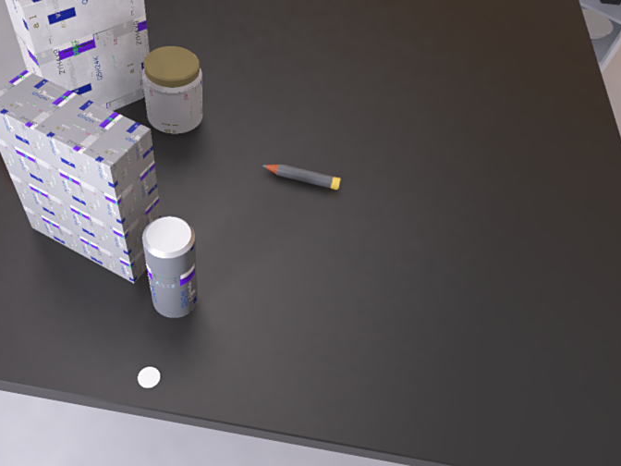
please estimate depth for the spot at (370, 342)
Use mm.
684 mm
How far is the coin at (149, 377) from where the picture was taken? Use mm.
617 mm
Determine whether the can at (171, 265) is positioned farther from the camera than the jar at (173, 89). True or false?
false
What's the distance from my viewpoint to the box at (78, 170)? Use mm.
552 mm
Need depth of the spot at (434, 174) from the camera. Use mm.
868 mm
